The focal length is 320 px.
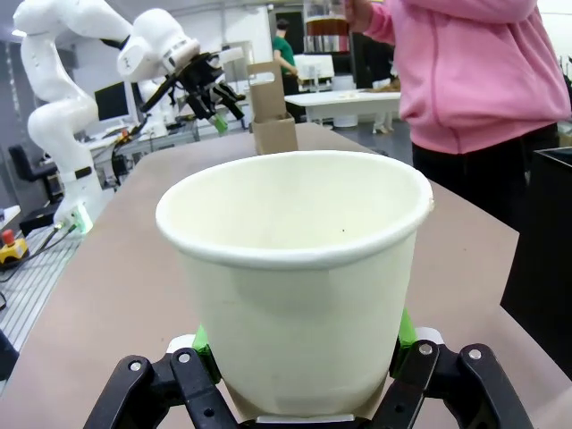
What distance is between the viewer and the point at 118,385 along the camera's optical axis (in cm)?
8.2

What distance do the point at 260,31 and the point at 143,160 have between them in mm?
5945

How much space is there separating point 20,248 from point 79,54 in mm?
6344

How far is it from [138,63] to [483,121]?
2.248ft

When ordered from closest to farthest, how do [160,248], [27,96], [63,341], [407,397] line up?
[407,397], [63,341], [160,248], [27,96]

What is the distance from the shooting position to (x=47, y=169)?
236.4 centimetres

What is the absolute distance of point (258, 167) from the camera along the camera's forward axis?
0.13 metres

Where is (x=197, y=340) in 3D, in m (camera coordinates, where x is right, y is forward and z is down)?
(-0.033, 0.112, 0.044)

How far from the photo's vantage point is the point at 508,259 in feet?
0.98

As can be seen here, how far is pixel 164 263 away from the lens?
38.7cm

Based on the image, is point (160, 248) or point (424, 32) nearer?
point (160, 248)

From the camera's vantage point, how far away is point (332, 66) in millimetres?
4948

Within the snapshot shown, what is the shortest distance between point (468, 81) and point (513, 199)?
21.6 cm

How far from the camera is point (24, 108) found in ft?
11.10

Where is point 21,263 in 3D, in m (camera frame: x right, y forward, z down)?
(-0.766, 0.709, 0.120)

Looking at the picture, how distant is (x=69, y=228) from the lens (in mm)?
795

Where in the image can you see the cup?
(298,278)

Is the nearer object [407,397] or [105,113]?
[407,397]
